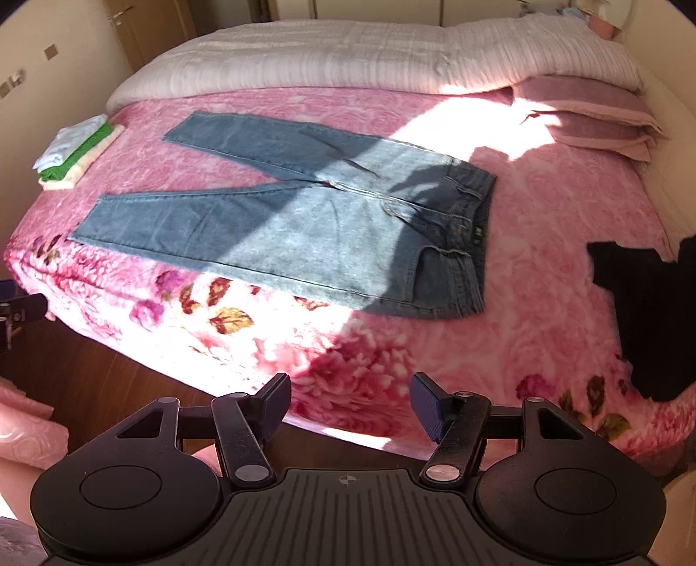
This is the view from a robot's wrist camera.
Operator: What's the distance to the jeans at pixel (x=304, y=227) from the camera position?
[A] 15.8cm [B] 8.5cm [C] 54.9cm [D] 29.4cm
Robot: [C] 54.9cm
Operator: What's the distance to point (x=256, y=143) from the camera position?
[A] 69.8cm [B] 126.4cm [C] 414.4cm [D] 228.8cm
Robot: [A] 69.8cm
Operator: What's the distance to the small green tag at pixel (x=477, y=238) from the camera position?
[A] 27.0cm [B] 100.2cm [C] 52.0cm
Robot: [C] 52.0cm
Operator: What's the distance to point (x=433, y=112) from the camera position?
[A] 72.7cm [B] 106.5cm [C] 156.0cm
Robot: [A] 72.7cm
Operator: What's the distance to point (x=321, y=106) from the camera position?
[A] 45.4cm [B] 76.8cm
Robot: [B] 76.8cm
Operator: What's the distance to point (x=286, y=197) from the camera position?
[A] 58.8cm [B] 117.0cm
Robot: [A] 58.8cm
